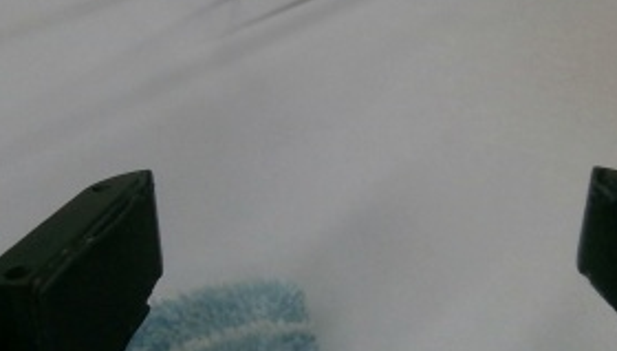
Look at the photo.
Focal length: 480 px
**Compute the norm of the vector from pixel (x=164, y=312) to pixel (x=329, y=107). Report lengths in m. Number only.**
0.102

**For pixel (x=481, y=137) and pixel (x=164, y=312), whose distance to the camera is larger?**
pixel (x=481, y=137)

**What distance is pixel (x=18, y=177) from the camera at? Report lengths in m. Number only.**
0.171

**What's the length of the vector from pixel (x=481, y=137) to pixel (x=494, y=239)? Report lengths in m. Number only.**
0.046

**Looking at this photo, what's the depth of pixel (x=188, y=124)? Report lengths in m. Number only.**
0.189

